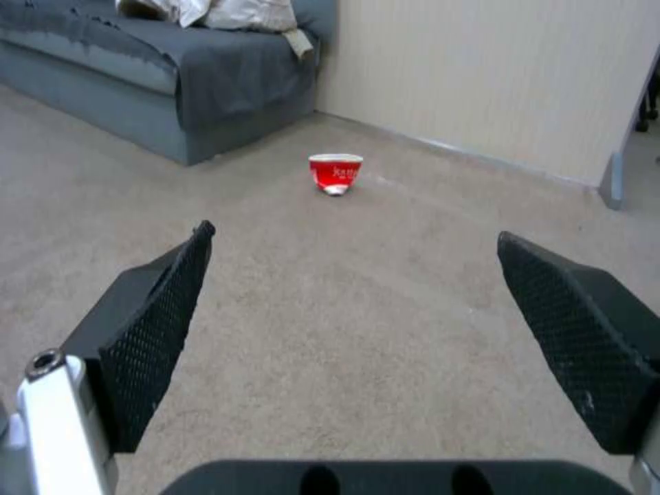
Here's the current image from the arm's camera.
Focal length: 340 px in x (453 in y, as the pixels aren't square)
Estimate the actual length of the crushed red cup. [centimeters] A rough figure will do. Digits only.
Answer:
13
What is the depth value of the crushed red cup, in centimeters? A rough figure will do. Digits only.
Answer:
97
